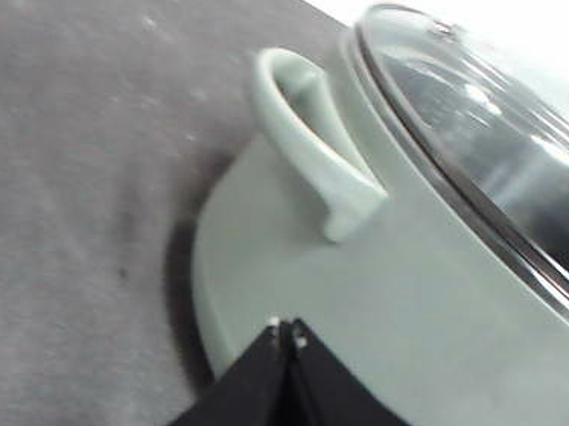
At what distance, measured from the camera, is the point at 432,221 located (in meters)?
0.199

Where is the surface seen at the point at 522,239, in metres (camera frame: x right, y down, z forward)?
(0.065, 0.007, 0.189)

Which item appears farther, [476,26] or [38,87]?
[476,26]

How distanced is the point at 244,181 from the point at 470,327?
112mm

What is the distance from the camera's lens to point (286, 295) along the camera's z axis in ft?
0.758

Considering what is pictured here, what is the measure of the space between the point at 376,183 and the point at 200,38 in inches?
13.91

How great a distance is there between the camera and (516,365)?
0.626 ft

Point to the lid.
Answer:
(549, 187)

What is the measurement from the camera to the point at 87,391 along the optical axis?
0.245 m

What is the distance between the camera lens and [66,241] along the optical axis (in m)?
0.291

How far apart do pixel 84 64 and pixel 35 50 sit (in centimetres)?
2.9

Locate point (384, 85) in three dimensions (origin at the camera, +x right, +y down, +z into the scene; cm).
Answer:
(3.2, -4.1, 22.4)

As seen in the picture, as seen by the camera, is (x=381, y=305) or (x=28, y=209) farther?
(x=28, y=209)

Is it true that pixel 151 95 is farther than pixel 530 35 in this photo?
No

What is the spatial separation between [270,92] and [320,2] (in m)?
0.611

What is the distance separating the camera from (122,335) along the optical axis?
27.3 cm

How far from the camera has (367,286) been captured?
0.692ft

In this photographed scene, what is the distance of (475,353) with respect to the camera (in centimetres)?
19.5
